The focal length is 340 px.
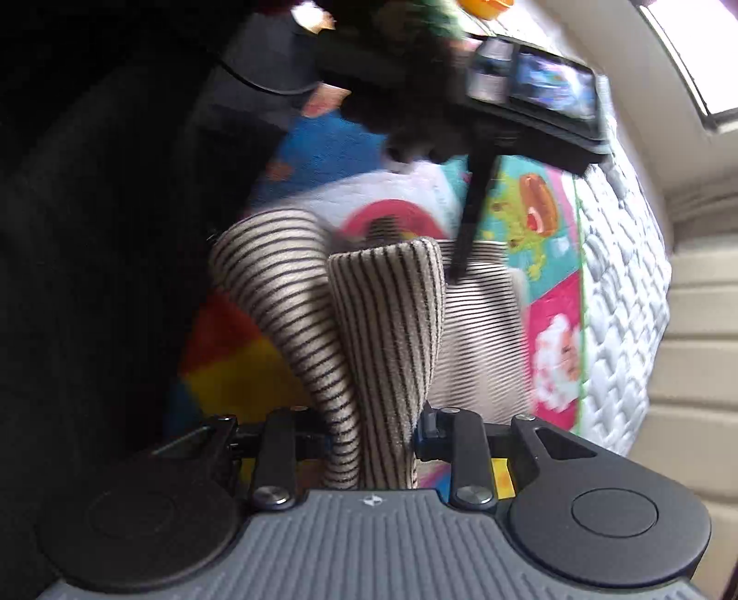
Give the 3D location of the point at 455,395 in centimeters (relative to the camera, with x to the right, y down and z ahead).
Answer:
(6.7, 6.7, 26.9)

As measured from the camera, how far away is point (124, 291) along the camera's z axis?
0.188m

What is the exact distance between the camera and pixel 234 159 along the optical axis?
22.8cm

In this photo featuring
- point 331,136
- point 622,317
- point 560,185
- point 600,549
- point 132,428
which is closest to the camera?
point 600,549

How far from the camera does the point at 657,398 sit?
53.8 cm

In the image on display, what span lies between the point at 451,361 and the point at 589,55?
163.3 cm

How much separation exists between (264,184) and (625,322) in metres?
0.624

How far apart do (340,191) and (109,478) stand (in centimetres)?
26.9

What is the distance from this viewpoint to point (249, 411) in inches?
9.05

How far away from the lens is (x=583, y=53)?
3.033ft

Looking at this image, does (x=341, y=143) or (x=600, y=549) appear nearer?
(x=600, y=549)

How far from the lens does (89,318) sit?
0.564ft

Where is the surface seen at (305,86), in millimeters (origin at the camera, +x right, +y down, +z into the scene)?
(-59, -197, 249)

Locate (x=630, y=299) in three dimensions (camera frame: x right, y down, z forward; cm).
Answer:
(50.2, -2.6, 53.3)

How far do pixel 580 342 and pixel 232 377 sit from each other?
1.438 feet

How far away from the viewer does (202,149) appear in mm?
213

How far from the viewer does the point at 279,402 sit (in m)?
0.239

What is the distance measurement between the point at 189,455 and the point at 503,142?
18.8cm

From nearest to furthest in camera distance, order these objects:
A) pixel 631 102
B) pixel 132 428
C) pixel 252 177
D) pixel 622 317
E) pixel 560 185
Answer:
1. pixel 132 428
2. pixel 252 177
3. pixel 560 185
4. pixel 622 317
5. pixel 631 102

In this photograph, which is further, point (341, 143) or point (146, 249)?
point (341, 143)

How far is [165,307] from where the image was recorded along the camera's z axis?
0.204 m

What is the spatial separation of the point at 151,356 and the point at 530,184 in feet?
1.485

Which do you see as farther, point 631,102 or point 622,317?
point 631,102
